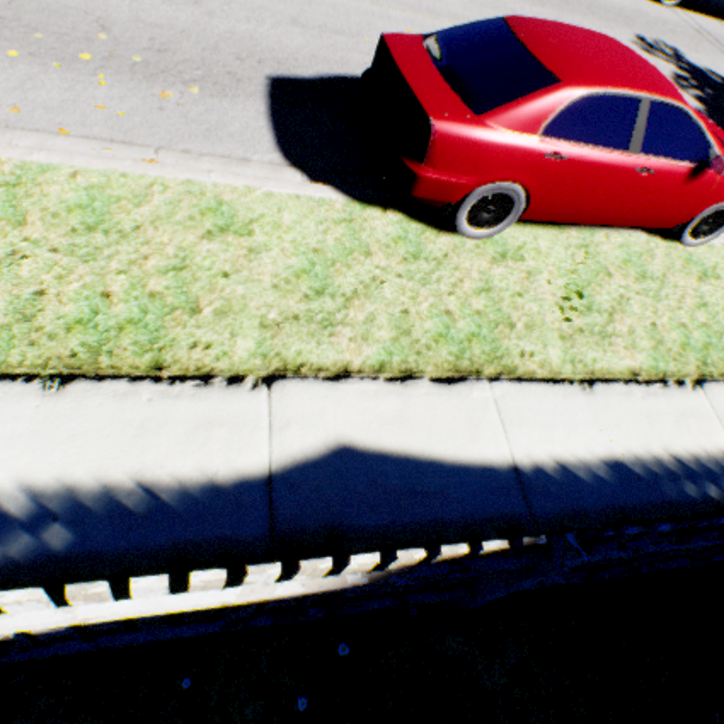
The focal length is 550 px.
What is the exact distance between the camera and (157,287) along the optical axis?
4008 millimetres

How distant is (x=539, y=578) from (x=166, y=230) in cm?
354

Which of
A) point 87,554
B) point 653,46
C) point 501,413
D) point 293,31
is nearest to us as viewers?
point 87,554

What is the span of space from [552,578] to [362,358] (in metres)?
1.92

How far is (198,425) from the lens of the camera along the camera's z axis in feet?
11.7

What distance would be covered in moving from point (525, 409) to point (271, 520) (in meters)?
2.15

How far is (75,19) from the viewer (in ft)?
18.2

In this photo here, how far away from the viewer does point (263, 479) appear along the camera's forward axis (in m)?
3.52

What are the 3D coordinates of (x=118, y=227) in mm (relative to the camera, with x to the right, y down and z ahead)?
(-1884, -1053, 4183)

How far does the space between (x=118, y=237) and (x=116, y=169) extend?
0.77 m

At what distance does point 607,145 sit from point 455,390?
273 centimetres

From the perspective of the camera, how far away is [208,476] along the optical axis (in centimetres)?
344

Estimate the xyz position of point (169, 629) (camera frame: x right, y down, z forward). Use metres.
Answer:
(-0.92, 1.27, 2.83)

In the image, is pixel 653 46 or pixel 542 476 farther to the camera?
pixel 653 46

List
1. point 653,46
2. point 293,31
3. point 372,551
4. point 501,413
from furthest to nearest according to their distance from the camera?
point 653,46 → point 293,31 → point 501,413 → point 372,551

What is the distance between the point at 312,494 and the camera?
11.7 ft

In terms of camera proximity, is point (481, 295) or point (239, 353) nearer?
point (239, 353)

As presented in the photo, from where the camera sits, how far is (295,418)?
3.79 m

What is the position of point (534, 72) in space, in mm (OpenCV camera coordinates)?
(1486, -2502, 4410)

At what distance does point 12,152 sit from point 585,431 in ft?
16.7

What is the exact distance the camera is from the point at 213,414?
3.64 meters

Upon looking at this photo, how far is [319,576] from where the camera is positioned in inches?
91.9

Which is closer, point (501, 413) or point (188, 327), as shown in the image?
point (188, 327)
